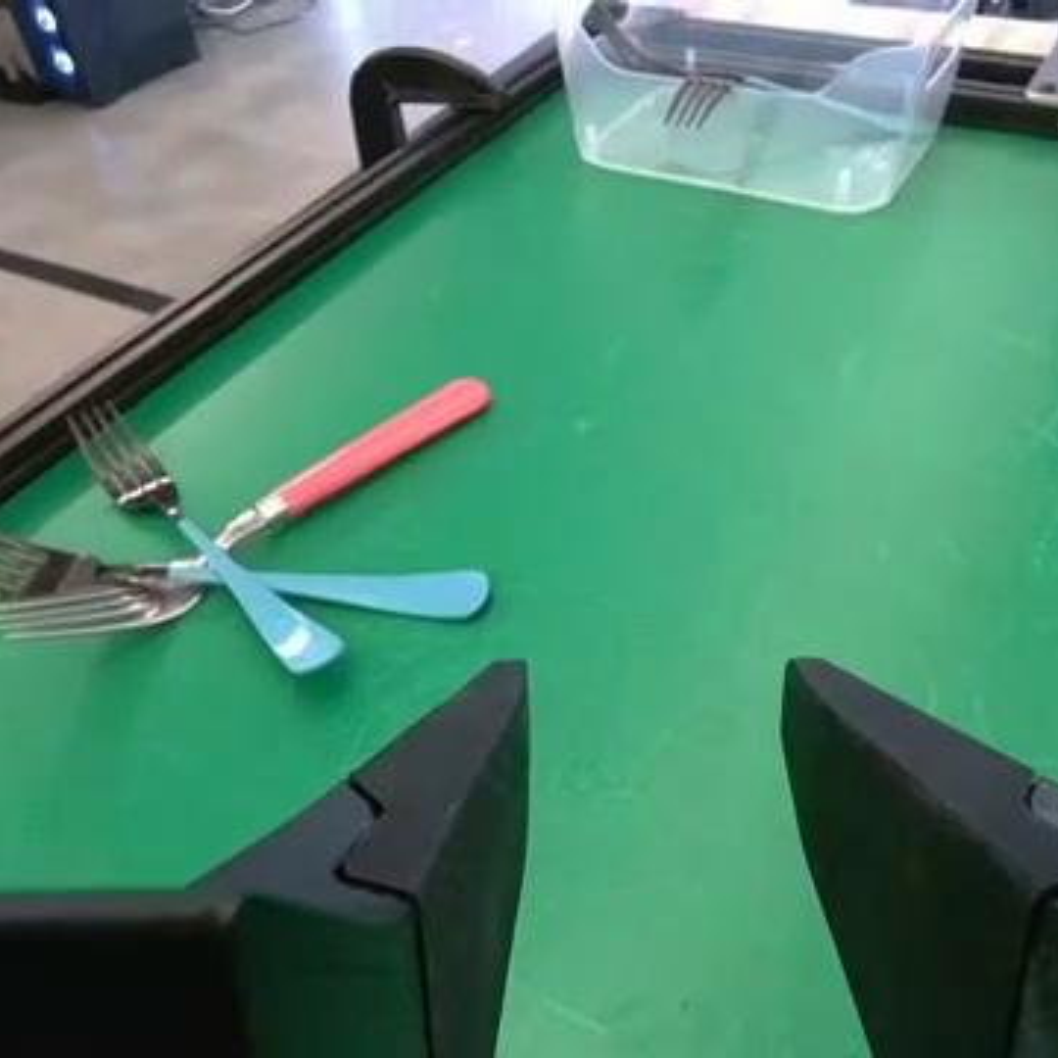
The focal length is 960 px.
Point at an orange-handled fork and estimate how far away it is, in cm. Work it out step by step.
Location: (448, 409)
Opposite edges: (218, 540), (485, 385)
Span in pixels = √((485 − 218)² + (540 − 385)²) = 309 px
True span ≈ 12.1 cm
Depth = focal length × true span ÷ span in pixels = 960 × 12.1 ÷ 309 = 37.6 cm
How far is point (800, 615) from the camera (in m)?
0.30
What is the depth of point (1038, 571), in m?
0.31
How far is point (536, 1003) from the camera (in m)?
0.23
